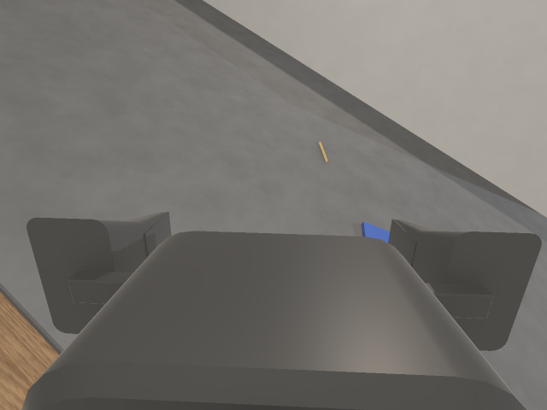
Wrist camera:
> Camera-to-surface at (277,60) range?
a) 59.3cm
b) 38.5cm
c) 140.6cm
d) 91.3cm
d
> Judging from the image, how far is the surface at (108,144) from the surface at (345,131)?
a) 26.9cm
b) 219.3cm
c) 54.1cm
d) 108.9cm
c
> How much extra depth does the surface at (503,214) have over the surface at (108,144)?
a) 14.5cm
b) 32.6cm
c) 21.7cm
b
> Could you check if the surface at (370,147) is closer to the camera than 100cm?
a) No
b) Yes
b
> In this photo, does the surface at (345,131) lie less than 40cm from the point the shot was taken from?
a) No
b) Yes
a
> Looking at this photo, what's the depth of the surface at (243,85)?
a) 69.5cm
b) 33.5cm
a
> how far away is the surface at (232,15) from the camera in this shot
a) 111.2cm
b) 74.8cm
a
